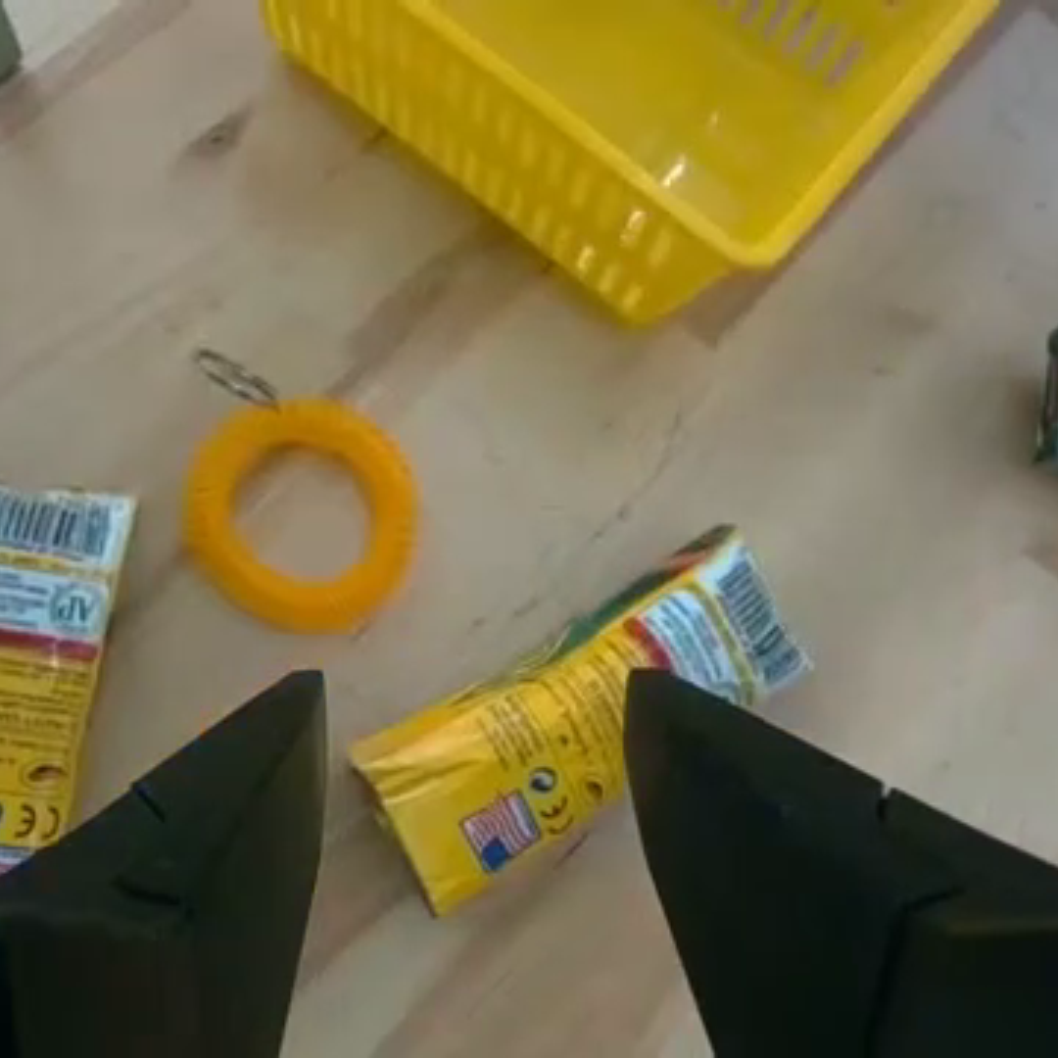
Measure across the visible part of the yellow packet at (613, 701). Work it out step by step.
Actual span ≈ 8.9 cm
Opposite edges: (395, 833), (773, 606)
Apparent span = sqrt((773 - 395)^2 + (833 - 606)^2) = 441 px
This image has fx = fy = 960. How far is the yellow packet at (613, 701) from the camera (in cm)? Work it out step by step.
Distance from the camera = focal length * actual span / apparent span = 960 * 8.9 / 441 = 19.4 cm
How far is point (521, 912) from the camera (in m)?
0.19
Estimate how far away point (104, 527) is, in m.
0.19
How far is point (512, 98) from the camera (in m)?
0.18
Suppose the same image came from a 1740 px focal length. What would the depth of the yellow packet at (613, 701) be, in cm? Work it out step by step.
Distance from the camera = focal length * actual span / apparent span = 1740 * 8.9 / 441 = 35.1 cm
